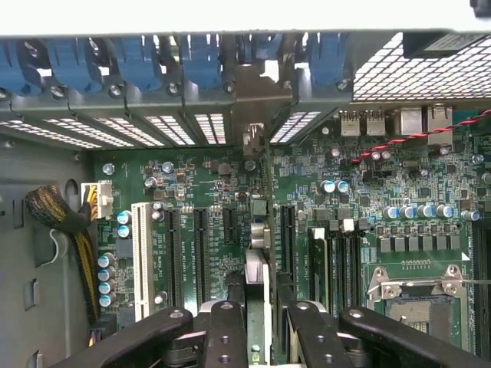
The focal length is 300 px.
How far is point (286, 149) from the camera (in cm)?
21.8
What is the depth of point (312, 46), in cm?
9.5
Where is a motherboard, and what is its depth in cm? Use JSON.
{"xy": [372, 233], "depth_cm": 22.0}
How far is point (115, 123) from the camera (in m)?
0.132
